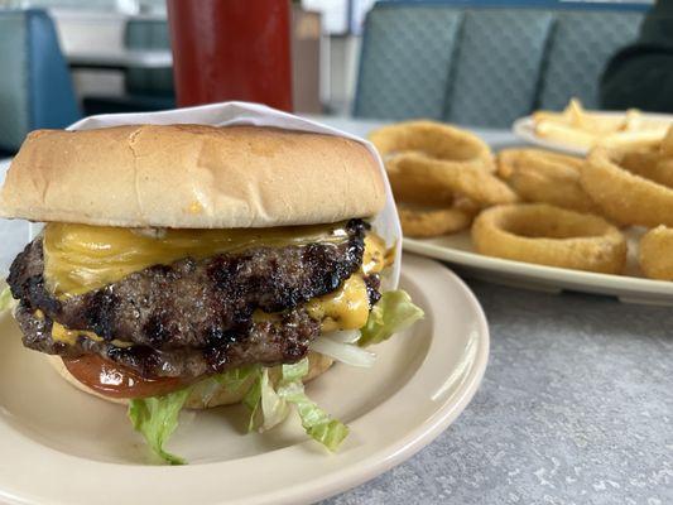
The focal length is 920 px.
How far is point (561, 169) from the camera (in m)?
0.433
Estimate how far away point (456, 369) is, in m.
0.292
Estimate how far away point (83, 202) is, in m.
0.273
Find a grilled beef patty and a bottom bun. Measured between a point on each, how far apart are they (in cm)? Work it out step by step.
Grilled beef patty: pixel (192, 308), depth ≈ 27.8 cm
Bottom bun: pixel (198, 390), depth ≈ 29.1 cm
Difference in the image plane ≈ 2.7 cm
Depth difference = 29.1 - 27.8 = 1.3 cm
Total distance = √(difference in the image plane² + depth difference²) = √(2.7² + 1.3²) = 3.0 cm
